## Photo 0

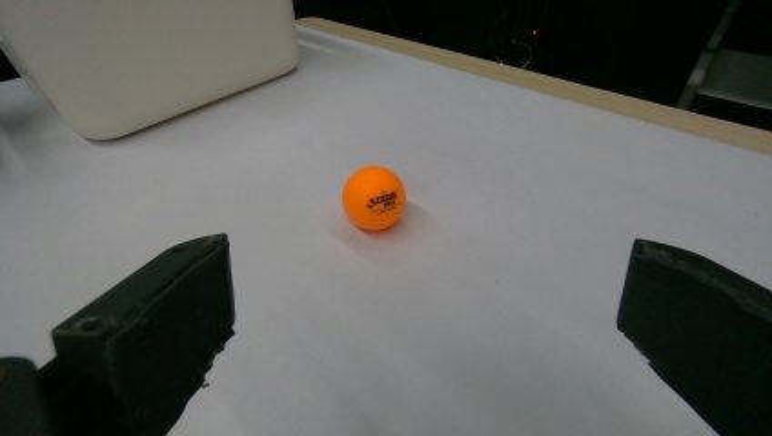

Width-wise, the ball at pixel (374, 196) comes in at 3.7 cm.
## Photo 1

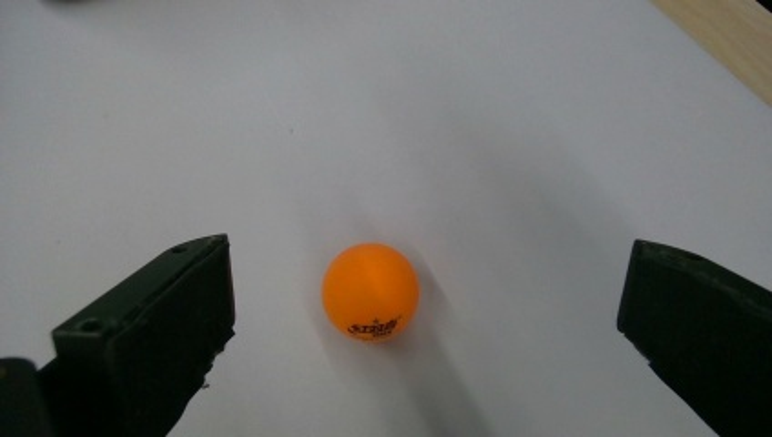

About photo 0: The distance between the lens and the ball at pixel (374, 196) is 22.9 cm.
